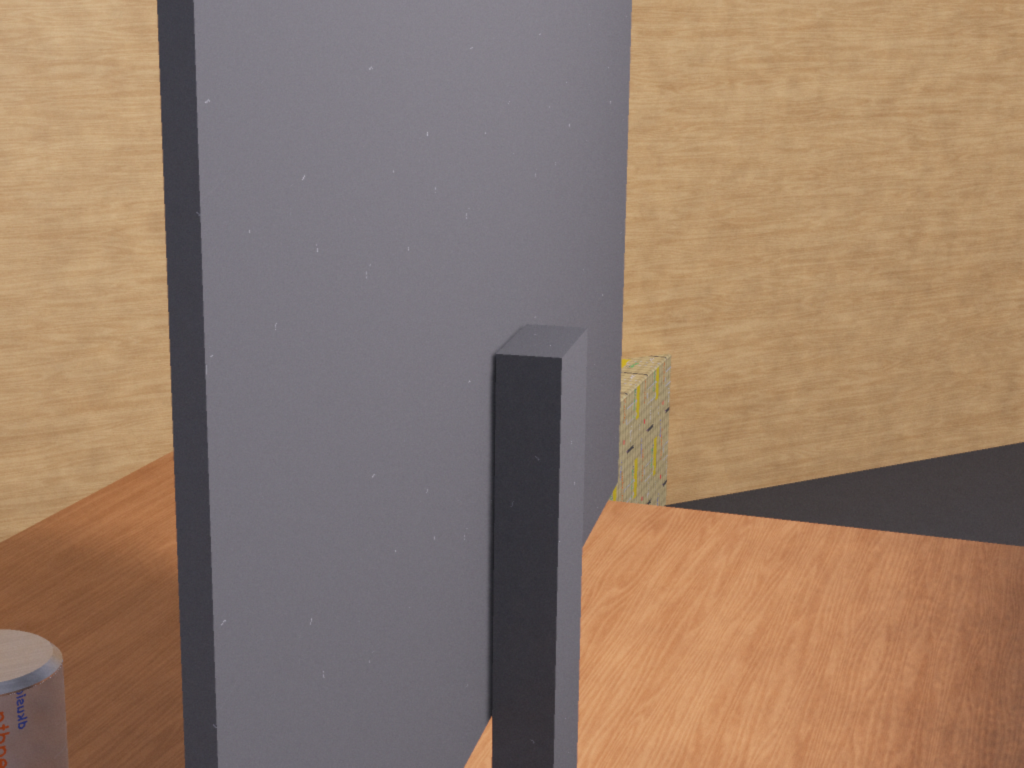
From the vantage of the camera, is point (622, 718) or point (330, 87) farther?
point (622, 718)

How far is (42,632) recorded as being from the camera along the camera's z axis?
1093mm

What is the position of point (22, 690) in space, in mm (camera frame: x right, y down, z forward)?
(-217, 136, 757)

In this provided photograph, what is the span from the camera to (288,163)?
0.406 m

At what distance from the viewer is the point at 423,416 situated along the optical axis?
544mm

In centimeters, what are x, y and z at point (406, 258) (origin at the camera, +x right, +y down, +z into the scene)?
(-3.2, -3.8, 51.3)

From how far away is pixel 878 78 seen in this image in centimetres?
402.4

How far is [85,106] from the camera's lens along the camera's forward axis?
3104 millimetres

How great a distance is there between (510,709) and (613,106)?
346 millimetres

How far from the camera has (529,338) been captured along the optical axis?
662 millimetres

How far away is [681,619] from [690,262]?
9.141 feet

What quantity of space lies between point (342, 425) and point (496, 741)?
0.252 metres

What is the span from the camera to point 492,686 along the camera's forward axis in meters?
0.676

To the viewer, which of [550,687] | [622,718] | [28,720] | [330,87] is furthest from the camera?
[622,718]

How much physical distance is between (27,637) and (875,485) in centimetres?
353.1

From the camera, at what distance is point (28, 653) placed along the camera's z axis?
2.575ft

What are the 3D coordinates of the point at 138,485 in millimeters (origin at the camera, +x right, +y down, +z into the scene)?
(-306, 83, 1397)

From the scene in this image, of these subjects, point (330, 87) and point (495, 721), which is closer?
point (330, 87)

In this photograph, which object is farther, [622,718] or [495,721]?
[622,718]

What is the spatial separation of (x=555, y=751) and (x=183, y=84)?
1.288 feet

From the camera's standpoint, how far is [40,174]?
10.139 ft

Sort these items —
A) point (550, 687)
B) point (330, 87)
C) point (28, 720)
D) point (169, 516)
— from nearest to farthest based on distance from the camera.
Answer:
point (330, 87) → point (550, 687) → point (28, 720) → point (169, 516)

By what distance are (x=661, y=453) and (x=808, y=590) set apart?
2.707m
